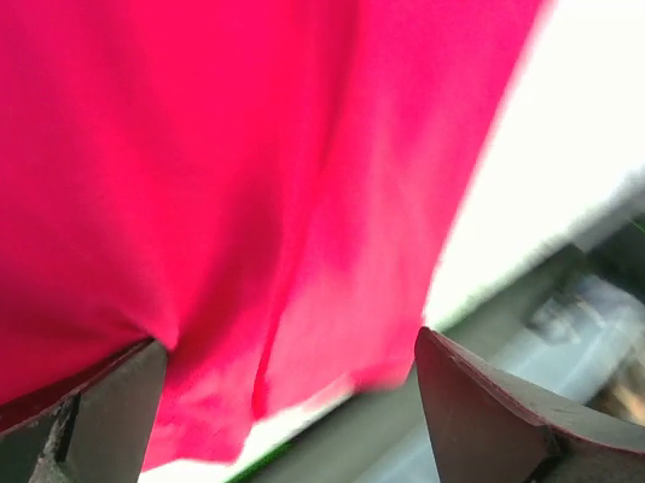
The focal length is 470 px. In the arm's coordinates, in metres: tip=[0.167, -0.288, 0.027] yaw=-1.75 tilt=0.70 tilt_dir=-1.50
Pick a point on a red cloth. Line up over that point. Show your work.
Red cloth: pixel (139, 149)
Where the gripper would land: (258, 317)
Offset right in the image ≈ -0.024 m
Offset up in the image ≈ 0.066 m
Image right, in the arm's axes = (cos(yaw), sin(yaw)) = (cos(-1.75), sin(-1.75)) = (-0.178, -0.984)
Image up, in the arm's axes = (-sin(yaw), cos(yaw)) = (0.984, -0.178)
Move = offset right · image right + offset up · image up = -0.024 · (-0.178, -0.984) + 0.066 · (0.984, -0.178) = (0.069, 0.012) m
Target = tip + move = (0.167, -0.288) + (0.069, 0.012) = (0.236, -0.276) m
Distance to move = √(0.069² + 0.012²) = 0.070 m
Lined up before moving (within 0.02 m)? 0.070 ≥ 0.02, so no
